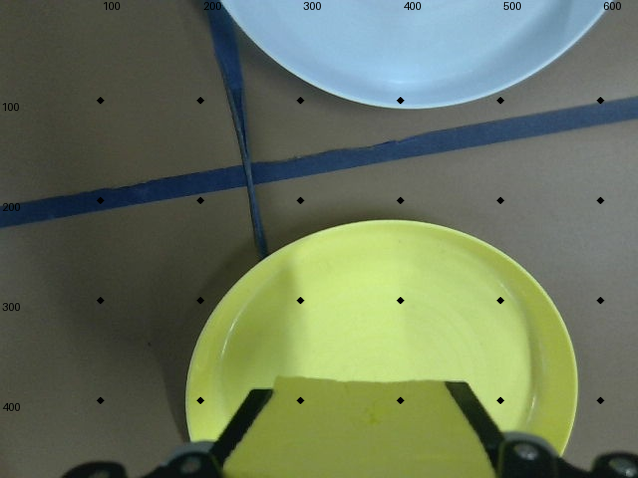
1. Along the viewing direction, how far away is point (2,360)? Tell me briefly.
About 24.1 cm from the camera.
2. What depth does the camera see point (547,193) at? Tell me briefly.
Close to 22.4 cm.
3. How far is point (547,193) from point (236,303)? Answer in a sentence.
The distance is about 16.1 cm.
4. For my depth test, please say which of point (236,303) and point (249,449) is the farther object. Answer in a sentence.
I'd go with point (236,303).
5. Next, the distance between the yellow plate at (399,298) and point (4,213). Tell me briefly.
Somewhere around 19.9 cm.
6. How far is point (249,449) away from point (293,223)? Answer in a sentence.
The distance is about 12.9 cm.
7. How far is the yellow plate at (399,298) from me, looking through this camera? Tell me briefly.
About 23.2 cm from the camera.
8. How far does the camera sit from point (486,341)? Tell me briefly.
Close to 23.7 cm.
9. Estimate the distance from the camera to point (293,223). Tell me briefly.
22.7 cm or so.
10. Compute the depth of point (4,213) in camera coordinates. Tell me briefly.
Roughly 22.5 cm.
